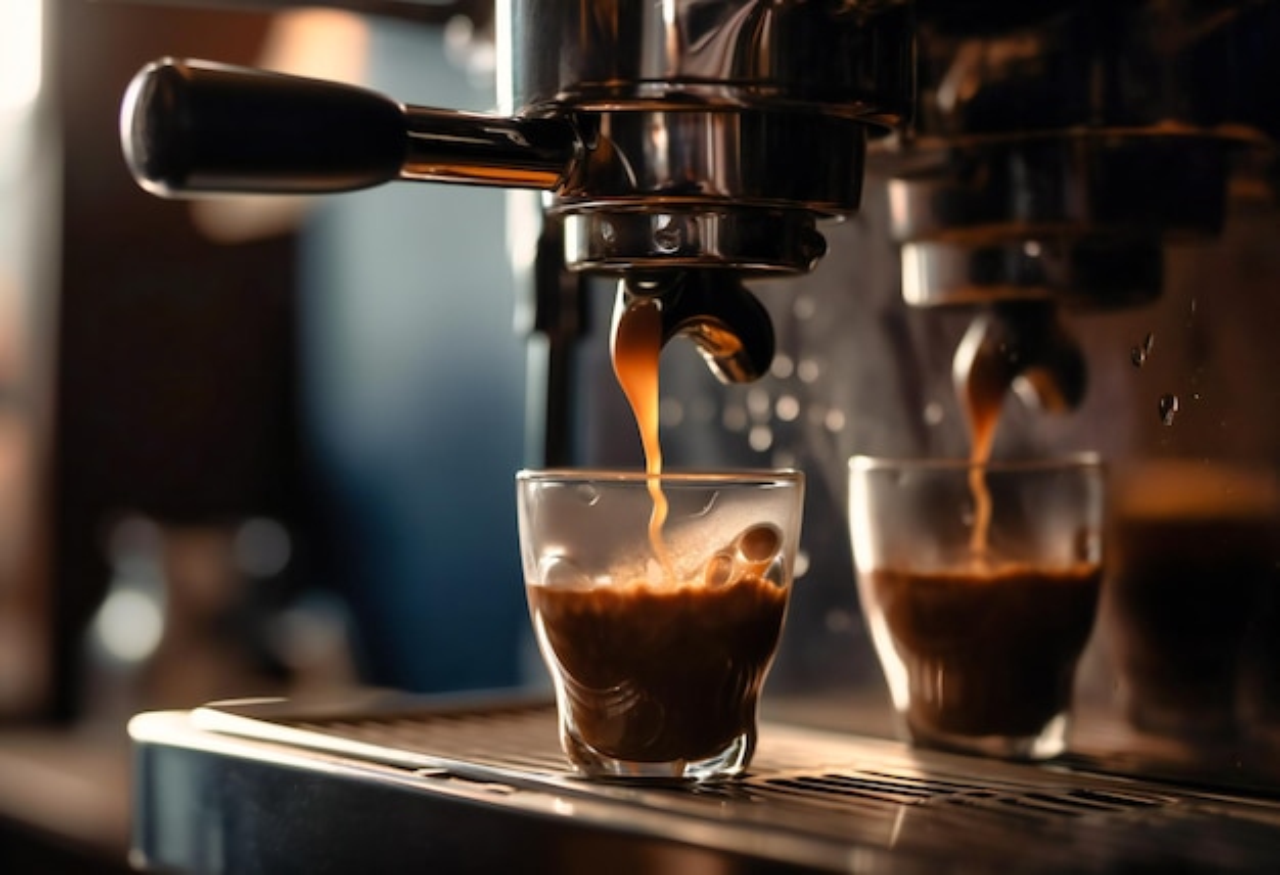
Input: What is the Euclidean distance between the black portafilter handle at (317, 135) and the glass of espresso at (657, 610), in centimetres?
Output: 15.2 cm
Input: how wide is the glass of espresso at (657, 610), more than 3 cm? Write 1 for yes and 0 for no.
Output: 1
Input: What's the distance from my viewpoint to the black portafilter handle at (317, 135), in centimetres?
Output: 70.3 cm
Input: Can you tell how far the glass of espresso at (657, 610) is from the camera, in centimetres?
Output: 77.4 cm
